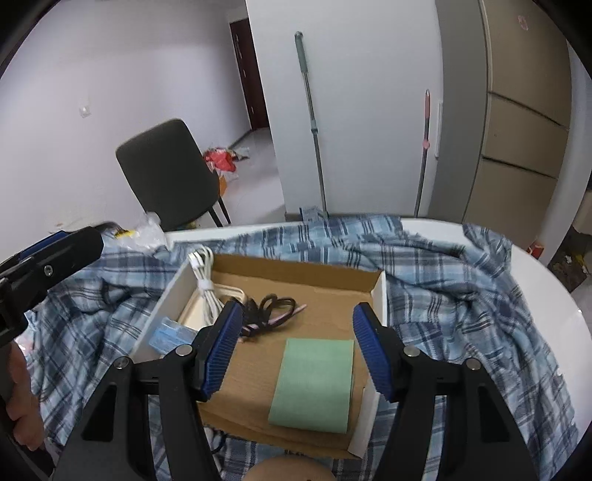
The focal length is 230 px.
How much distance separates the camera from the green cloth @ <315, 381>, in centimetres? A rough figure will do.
It's roughly 19 cm from the lens.
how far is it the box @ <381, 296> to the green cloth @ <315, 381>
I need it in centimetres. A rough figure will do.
10 cm or so.
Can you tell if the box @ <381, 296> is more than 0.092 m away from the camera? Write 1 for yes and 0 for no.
1
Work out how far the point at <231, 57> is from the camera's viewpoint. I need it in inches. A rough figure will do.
102 in, roughly.
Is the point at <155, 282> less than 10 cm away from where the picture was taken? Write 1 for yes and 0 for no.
0
